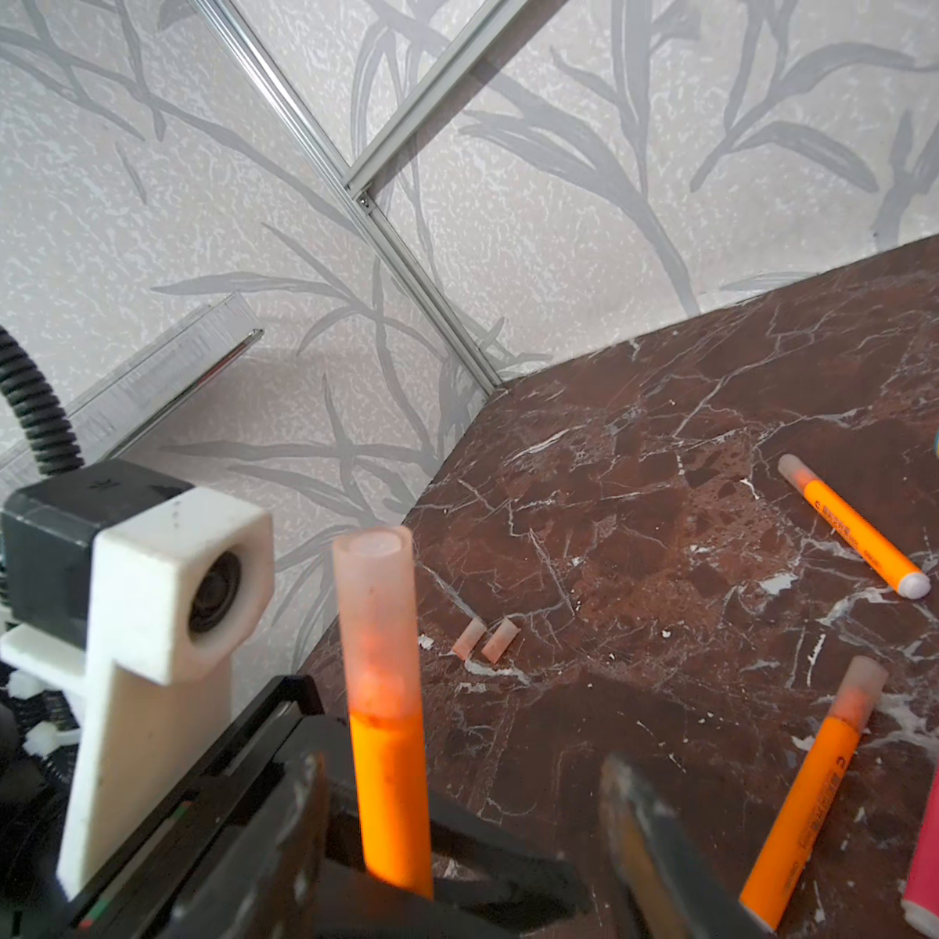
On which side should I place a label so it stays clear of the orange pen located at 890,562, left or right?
left
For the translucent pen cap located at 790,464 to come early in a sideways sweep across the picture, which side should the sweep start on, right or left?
right
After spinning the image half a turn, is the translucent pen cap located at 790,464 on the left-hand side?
yes
